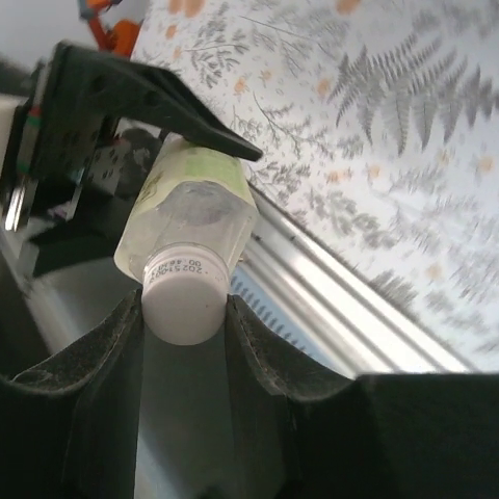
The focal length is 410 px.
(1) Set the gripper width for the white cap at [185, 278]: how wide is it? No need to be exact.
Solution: 3 cm.
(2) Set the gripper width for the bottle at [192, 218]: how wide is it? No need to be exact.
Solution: 5 cm.
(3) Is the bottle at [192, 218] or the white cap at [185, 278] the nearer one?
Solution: The white cap.
